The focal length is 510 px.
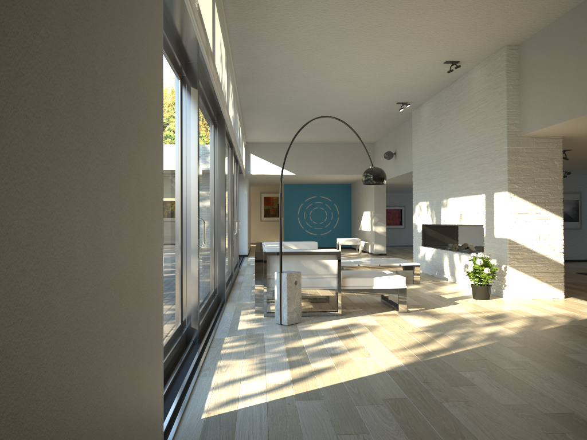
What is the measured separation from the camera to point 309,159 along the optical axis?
1368 centimetres

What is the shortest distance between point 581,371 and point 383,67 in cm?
488

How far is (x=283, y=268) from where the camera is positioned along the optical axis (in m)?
5.11

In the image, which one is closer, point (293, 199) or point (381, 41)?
point (381, 41)

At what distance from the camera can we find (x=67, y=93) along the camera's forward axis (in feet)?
3.41

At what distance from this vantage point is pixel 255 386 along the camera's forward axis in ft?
9.57

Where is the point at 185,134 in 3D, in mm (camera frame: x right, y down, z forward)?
(-853, -620, 4012)

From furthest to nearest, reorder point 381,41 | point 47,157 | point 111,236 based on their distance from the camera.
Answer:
point 381,41, point 111,236, point 47,157

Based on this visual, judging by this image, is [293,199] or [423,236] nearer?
[423,236]

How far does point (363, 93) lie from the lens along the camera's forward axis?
8.40 metres

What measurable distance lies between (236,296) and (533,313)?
11.2 feet

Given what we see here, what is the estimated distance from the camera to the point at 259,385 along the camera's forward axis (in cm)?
293

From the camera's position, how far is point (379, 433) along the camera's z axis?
2.26 metres

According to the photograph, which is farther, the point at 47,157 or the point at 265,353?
the point at 265,353

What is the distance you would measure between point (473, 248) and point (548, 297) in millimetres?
1822

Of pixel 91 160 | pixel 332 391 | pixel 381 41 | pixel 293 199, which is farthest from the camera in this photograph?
pixel 293 199

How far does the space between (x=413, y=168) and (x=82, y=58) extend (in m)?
9.06

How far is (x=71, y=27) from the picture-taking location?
1.07 meters

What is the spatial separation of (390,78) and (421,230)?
307 centimetres

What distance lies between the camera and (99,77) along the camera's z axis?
1250 millimetres

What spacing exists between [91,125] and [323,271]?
13.5 ft

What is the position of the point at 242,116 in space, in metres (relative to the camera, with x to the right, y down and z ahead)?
(-1.03, -1.94, 10.20)

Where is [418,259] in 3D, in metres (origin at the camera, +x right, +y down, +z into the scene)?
(2.32, 0.86, 9.47)
